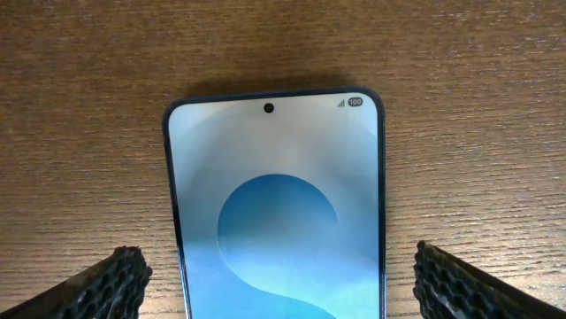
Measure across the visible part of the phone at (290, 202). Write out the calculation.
True size ≈ 7.6 cm
Edges: (172, 204), (384, 202)
Size in the image = √((384 - 172)² + (204 - 202)²) = 212 px
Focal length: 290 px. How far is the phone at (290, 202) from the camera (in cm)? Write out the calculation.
Distance = focal length × true size / size in the image = 290 × 7.6 / 212 = 10.4 cm
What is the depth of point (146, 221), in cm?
11.8
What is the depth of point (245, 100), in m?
0.10
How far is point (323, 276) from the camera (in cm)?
10.6
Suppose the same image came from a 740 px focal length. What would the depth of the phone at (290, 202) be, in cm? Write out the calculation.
Distance = focal length × true size / size in the image = 740 × 7.6 / 212 = 26.5 cm
